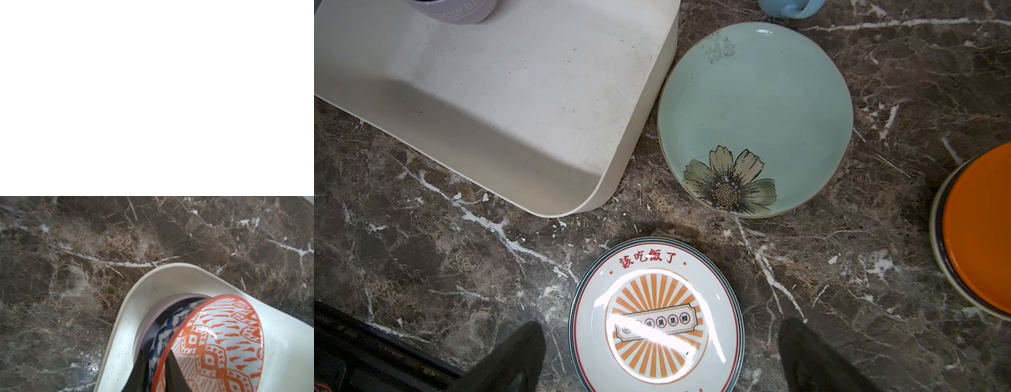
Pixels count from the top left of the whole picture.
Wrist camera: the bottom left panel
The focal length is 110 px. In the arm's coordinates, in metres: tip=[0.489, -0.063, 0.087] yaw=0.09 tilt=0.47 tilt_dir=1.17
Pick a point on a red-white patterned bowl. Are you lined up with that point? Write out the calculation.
Red-white patterned bowl: at (221, 339)
Where the gripper would land: (143, 327)
Gap right in the image ≈ 0.095 m
Gap up in the image ≈ -0.008 m
Image right, in the arm's axes = (cos(yaw), sin(yaw)) = (cos(0.09), sin(0.09)) = (0.996, 0.090)
Image up, in the arm's axes = (-sin(yaw), cos(yaw)) = (-0.090, 0.996)
Move = gap right · image right + gap up · image up = 0.095 · (0.996, 0.090) + (-0.008) · (-0.090, 0.996) = (0.095, 0.001) m
Target = tip + move = (0.489, -0.063) + (0.095, 0.001) = (0.584, -0.062) m
Distance to move = √(0.095² + 0.001²) = 0.095 m
Lined up (within 0.02 m)? 0.095 ≥ 0.02, so no
